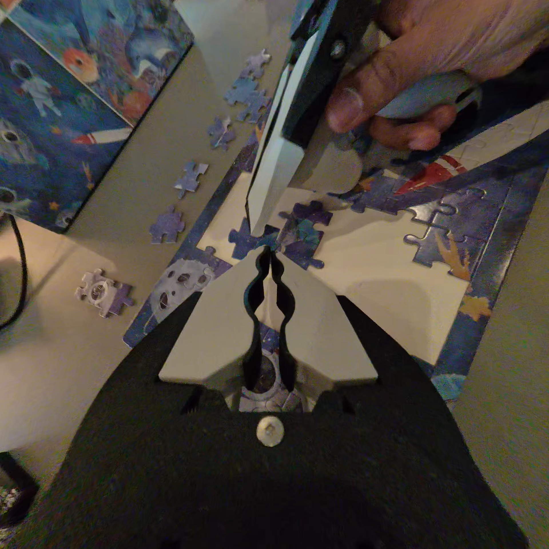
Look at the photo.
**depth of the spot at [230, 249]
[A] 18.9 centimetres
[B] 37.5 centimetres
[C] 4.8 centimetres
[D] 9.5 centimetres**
[A] 18.9 centimetres

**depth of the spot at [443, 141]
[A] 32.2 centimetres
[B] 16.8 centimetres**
[B] 16.8 centimetres

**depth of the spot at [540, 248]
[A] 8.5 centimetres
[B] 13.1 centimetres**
[B] 13.1 centimetres

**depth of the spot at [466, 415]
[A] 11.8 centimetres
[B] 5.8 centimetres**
[A] 11.8 centimetres

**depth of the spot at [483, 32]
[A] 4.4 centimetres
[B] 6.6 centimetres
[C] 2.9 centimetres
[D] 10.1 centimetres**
[D] 10.1 centimetres

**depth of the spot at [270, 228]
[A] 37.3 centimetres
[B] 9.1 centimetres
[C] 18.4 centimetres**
[C] 18.4 centimetres

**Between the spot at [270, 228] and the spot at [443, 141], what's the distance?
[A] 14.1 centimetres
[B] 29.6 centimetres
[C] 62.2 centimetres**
[A] 14.1 centimetres

